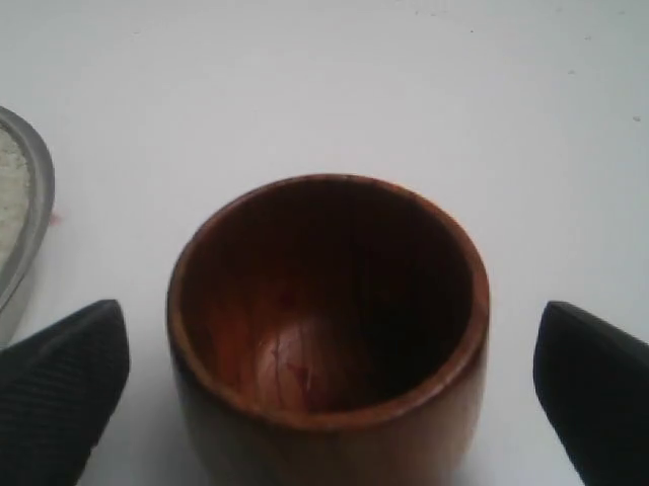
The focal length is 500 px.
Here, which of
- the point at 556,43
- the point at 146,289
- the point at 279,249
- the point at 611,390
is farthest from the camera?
the point at 556,43

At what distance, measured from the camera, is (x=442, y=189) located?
247 millimetres

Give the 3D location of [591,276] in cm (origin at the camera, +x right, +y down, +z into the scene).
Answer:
(10.9, 2.2, 20.6)

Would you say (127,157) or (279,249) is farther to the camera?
(127,157)

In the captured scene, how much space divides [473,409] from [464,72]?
267mm

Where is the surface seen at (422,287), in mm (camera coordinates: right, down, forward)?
(26, 17, 132)

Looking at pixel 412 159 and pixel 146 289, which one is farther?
pixel 412 159

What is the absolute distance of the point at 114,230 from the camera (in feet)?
0.76

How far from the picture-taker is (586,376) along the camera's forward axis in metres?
0.09

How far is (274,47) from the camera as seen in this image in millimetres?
360

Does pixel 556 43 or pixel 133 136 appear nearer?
pixel 133 136

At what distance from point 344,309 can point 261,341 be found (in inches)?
1.05

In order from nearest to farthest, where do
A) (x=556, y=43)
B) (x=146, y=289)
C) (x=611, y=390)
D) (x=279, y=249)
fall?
(x=611, y=390), (x=279, y=249), (x=146, y=289), (x=556, y=43)

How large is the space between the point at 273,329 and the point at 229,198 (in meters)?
0.11

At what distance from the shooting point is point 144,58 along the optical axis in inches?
13.87

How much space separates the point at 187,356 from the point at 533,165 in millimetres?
218

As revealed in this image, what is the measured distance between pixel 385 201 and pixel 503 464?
93mm

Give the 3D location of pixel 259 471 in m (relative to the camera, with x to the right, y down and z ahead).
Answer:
(-0.012, 0.046, 0.093)

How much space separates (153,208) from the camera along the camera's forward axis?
0.794ft

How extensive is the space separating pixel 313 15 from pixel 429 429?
0.37m

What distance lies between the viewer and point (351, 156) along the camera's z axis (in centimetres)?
26.8

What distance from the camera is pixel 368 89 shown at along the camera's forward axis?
0.32 meters

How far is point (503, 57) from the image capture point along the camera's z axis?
341mm
